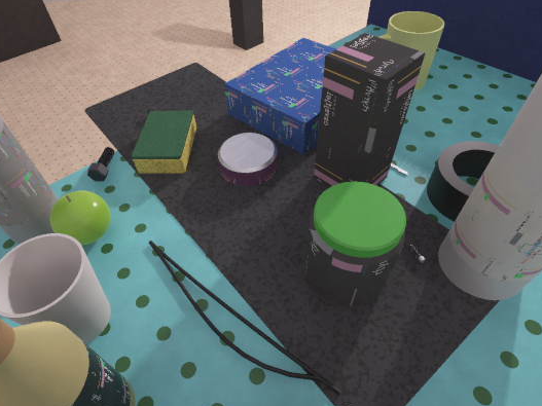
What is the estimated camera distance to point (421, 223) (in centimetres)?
46.2

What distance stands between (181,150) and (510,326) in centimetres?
44.3

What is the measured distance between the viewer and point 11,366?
202 mm

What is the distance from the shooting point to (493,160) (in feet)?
1.062

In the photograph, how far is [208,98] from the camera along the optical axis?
662 millimetres

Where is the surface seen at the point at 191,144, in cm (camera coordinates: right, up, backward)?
(-12.7, 9.4, -56.9)

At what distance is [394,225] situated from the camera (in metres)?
0.325

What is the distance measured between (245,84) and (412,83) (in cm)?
27.1

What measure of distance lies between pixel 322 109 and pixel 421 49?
284mm

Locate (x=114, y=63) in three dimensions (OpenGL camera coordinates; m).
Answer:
(-1.084, 0.969, -2.435)

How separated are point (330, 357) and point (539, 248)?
20.7 cm

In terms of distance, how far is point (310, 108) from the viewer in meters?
0.529

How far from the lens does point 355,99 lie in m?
0.387

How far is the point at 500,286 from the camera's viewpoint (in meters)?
0.372

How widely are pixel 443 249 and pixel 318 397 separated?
0.697ft

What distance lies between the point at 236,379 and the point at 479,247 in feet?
0.870

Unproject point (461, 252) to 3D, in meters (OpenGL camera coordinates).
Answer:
(0.193, -0.050, -0.379)

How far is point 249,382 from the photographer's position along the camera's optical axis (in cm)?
34.3
